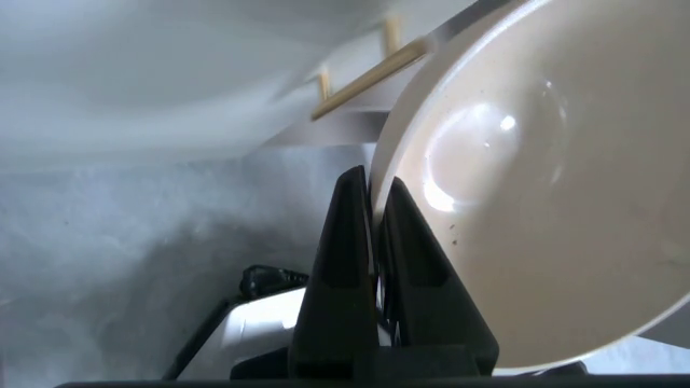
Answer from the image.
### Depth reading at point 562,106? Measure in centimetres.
About 14.7 cm.

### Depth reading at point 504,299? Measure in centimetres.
About 15.3 cm.

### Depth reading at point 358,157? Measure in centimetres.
About 93.1 cm.

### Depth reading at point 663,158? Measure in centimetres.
About 13.7 cm.

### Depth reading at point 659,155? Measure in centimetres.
About 13.8 cm.

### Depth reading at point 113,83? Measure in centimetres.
About 23.0 cm.

